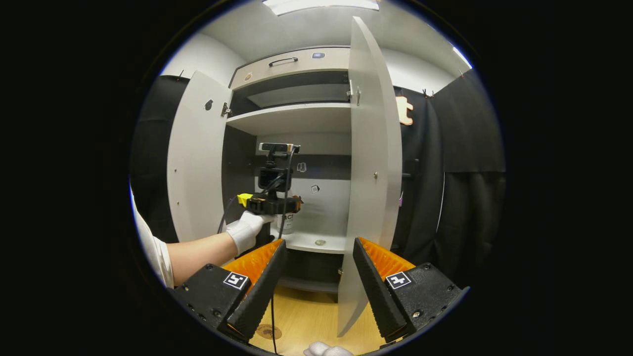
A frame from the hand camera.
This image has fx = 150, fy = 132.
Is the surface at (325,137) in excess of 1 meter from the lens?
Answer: No
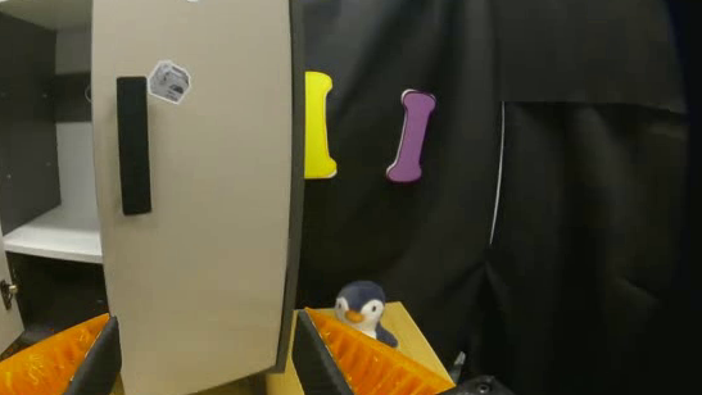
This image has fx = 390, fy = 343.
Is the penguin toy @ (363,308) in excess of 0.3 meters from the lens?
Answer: Yes
